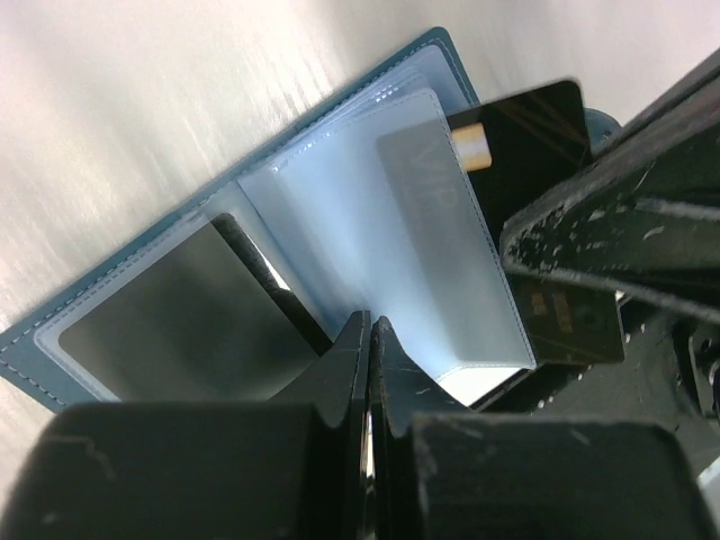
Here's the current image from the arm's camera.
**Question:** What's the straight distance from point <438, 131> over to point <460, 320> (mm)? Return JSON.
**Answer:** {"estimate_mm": 65}

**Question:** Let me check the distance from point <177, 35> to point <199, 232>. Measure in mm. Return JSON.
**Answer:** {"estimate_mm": 52}

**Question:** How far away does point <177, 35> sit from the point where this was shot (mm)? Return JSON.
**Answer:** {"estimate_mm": 114}

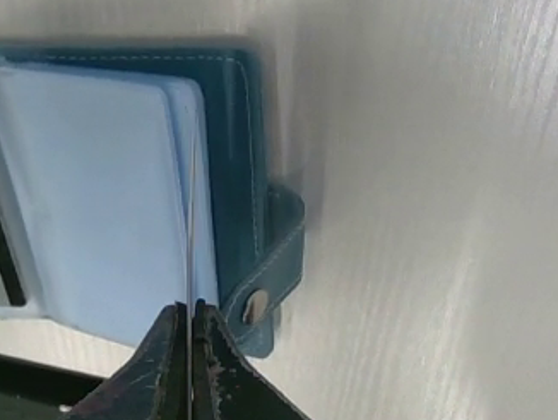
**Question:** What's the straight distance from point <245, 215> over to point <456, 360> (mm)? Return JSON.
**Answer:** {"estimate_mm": 87}

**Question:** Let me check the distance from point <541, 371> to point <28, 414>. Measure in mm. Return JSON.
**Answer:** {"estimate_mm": 202}

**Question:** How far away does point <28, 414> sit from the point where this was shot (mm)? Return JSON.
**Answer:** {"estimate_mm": 276}

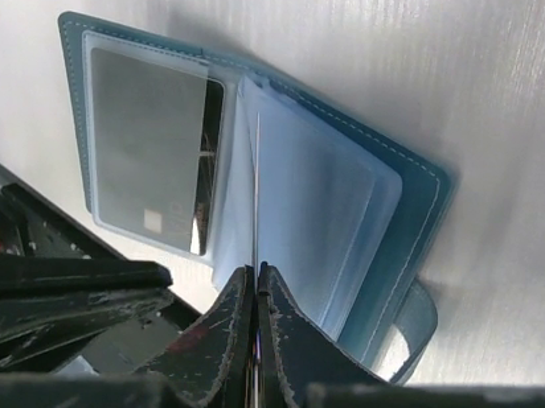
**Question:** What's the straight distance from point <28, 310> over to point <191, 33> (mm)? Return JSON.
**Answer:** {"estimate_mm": 120}

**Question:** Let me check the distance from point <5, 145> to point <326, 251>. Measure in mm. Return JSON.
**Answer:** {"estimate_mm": 326}

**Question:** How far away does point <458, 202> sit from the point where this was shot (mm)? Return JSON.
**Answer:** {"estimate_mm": 146}

